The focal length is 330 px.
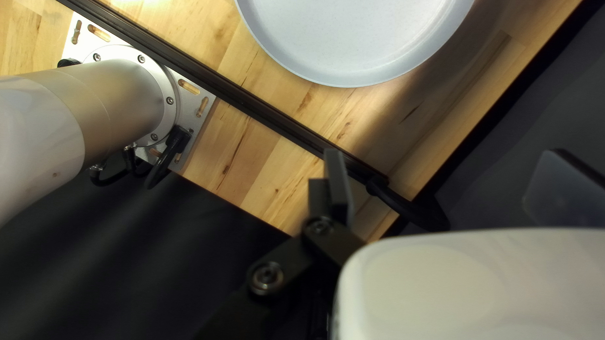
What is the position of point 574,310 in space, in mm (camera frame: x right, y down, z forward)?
(50, 26, 61)

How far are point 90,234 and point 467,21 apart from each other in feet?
1.672

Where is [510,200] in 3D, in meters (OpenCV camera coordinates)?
(0.233, 0.036, 0.369)

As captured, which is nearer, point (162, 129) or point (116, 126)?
point (116, 126)

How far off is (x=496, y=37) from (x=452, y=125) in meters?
0.102

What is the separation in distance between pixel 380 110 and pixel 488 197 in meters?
0.160

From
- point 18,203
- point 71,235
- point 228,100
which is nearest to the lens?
point 18,203

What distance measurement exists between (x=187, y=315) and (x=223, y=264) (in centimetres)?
7.6

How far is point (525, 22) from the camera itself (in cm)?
34.7

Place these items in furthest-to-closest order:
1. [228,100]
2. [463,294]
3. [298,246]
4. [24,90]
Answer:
[228,100]
[24,90]
[298,246]
[463,294]

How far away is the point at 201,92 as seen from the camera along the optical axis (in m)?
0.405

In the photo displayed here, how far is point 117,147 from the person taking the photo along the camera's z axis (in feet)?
1.134

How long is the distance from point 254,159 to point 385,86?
187 millimetres

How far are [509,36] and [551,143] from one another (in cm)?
12.1

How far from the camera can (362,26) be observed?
362mm

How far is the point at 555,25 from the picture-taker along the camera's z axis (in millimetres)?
345

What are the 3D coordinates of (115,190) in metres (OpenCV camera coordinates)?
(-0.263, 0.033, 0.479)

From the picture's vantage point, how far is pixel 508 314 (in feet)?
0.198

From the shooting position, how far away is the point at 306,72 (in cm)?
37.5

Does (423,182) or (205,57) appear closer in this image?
(205,57)

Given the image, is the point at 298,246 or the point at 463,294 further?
the point at 298,246

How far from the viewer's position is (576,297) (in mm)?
63

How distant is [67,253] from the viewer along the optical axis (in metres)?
0.400
